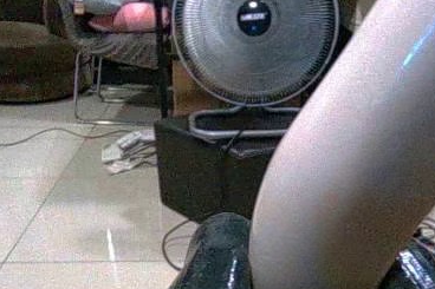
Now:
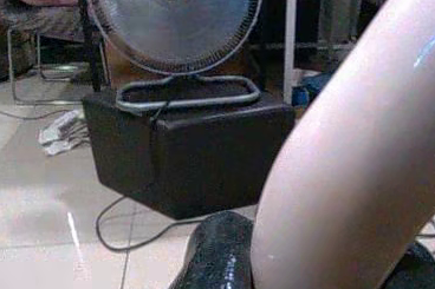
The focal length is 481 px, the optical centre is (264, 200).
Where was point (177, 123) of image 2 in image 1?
[248, 152]
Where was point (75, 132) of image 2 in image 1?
[136, 153]
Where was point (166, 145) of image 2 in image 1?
[235, 172]
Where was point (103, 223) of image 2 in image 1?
[169, 243]
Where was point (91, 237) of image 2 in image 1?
[157, 256]
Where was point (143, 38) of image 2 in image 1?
[221, 70]
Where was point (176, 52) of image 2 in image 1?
[251, 84]
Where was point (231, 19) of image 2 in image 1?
[305, 56]
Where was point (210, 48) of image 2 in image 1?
[284, 82]
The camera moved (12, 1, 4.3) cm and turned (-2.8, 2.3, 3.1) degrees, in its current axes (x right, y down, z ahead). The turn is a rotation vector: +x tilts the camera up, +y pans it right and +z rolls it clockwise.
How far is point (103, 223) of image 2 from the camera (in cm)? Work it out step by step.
Match in image 1: (169, 243)
Lens distortion: small
Corrected for the turn = (169, 243) rotated by (2.8, -2.3, -3.1) degrees = (151, 225)
Shift in x = 151 - 103 = 48 px
Pixels from centre = 151 - 264 = -113 px
Depth = (focal length * move right - pixels from centre * move ahead) / shift = (481 * 12 - (-113) * 4.3) / 48 = (5772 - (-485.9)) / 48 = 6257.9 / 48 = 130.4 cm
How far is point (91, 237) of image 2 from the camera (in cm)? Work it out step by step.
Match in image 1: (157, 256)
Lens distortion: small
Corrected for the turn = (157, 256) rotated by (2.8, -2.3, -3.1) degrees = (140, 239)
Shift in x = 140 - 91 = 49 px
Pixels from centre = 140 - 264 = -124 px
Depth = (focal length * move right - pixels from centre * move ahead) / shift = (481 * 12 - (-124) * 4.3) / 49 = (5772 - (-533.2)) / 49 = 6305.2 / 49 = 128.7 cm
